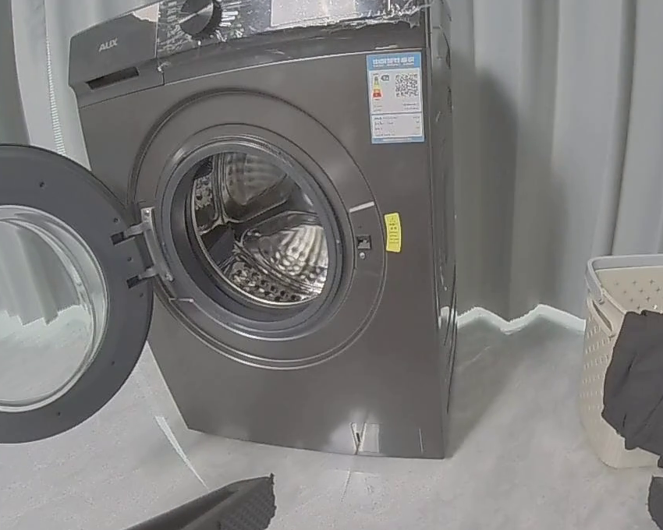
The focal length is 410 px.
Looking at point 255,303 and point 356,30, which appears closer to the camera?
point 356,30

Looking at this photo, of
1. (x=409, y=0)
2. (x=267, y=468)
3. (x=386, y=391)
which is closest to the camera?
(x=409, y=0)

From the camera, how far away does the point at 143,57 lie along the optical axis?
1.862 feet

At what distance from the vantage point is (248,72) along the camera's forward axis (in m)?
0.531

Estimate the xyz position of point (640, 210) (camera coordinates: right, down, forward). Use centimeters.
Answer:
(82.0, -15.8, 88.2)

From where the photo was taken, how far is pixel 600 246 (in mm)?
924

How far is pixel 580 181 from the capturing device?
918 millimetres

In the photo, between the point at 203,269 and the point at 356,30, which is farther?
the point at 203,269

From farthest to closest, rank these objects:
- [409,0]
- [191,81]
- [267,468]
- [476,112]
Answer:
[476,112] > [267,468] > [191,81] > [409,0]

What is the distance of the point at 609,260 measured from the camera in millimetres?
665

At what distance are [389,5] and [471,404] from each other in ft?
2.643

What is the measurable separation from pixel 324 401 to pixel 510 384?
0.471 m

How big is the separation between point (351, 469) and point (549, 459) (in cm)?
39.9

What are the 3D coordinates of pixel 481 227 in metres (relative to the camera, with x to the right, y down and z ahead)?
(0.410, -0.108, 1.071)

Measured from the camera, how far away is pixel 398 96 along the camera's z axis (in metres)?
0.481

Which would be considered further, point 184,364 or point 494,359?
point 494,359

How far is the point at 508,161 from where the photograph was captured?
3.066 ft

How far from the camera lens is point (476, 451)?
737 millimetres

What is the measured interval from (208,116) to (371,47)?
25.9cm

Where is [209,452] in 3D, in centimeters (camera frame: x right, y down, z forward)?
(-29.0, 41.1, 88.2)

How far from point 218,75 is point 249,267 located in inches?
16.78

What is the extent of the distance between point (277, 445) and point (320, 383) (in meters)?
0.234

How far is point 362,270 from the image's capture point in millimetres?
601
